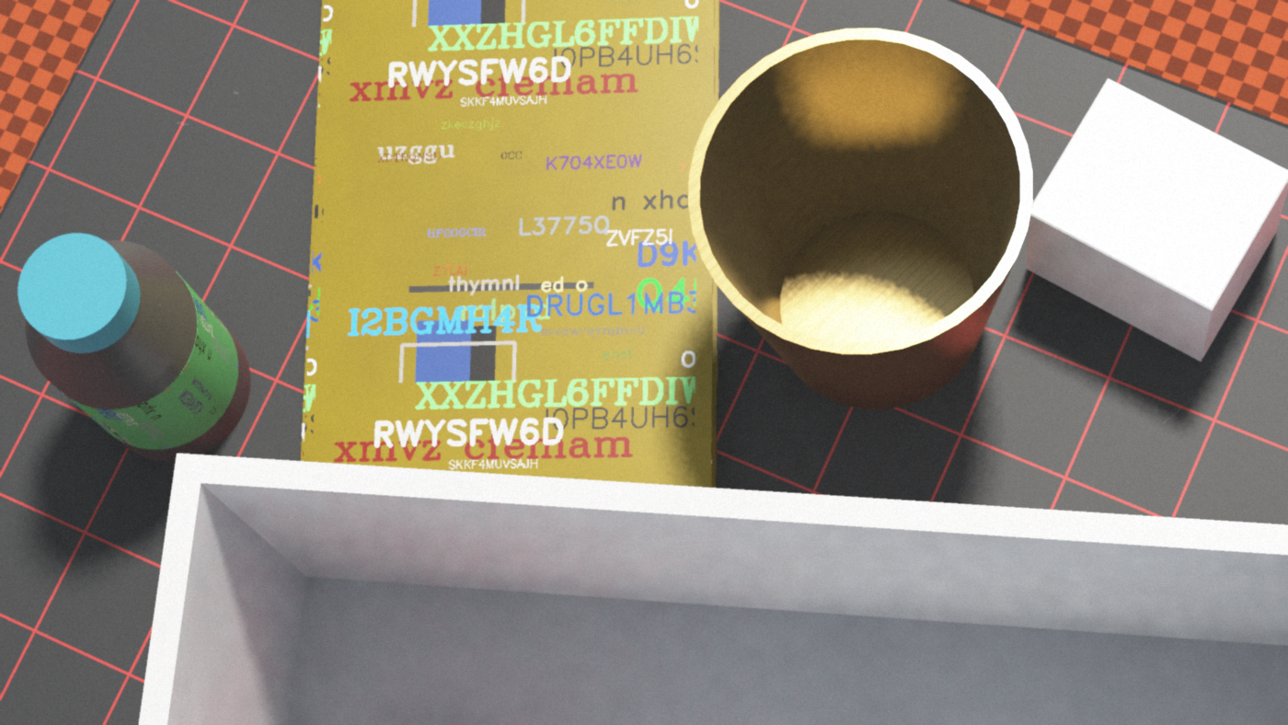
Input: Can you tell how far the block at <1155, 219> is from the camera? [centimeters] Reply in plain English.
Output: Somewhere near 80.8 cm.
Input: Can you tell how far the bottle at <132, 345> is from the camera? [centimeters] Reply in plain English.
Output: Somewhere near 80.0 cm.
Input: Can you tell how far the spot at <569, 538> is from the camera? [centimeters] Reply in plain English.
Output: Somewhere near 77.2 cm.
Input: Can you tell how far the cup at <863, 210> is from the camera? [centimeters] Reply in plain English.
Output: Somewhere near 86.8 cm.
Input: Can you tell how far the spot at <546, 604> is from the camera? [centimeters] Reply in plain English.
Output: Somewhere near 84.9 cm.
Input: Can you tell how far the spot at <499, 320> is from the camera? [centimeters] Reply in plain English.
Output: Somewhere near 86.2 cm.
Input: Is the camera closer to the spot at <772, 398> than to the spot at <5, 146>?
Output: yes
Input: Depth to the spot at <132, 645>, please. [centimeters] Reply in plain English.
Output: Somewhere near 86.4 cm.
